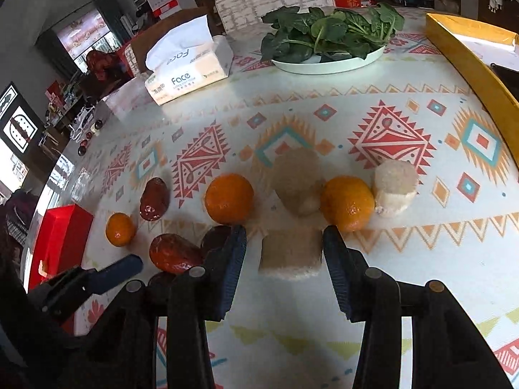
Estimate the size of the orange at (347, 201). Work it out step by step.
Physical span ≈ 3.0 cm
Edges: (347, 176), (347, 231)
Span in pixels = 231 − 176 = 55 px
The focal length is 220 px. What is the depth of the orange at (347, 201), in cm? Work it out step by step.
Distance from the camera = focal length × physical span / span in pixels = 220 × 3.0 / 55 = 12.0 cm
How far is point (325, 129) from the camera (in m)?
0.185
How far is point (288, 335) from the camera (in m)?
0.102
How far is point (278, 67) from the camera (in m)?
0.264
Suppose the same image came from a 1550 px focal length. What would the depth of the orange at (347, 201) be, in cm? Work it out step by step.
Distance from the camera = focal length × physical span / span in pixels = 1550 × 3.0 / 55 = 84.5 cm
